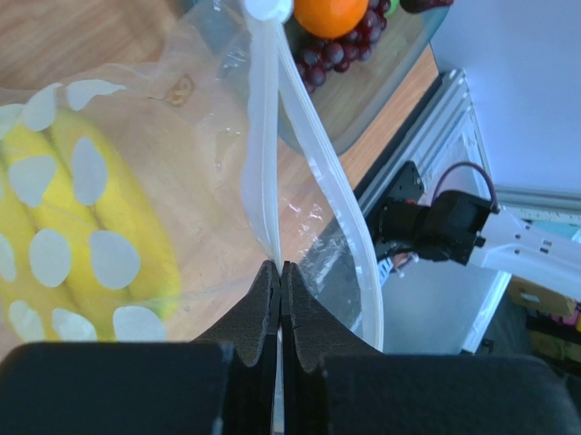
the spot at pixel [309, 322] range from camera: 3.5 inches
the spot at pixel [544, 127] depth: 26.7 inches
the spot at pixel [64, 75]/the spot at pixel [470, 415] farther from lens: The spot at pixel [64, 75]
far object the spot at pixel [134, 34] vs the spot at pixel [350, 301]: The spot at pixel [350, 301]
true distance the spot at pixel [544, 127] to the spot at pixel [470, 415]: 31.1 inches
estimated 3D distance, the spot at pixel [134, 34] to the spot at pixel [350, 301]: 16.6 inches
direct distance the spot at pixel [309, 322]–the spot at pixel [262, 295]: 0.8 inches
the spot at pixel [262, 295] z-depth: 4.2 inches
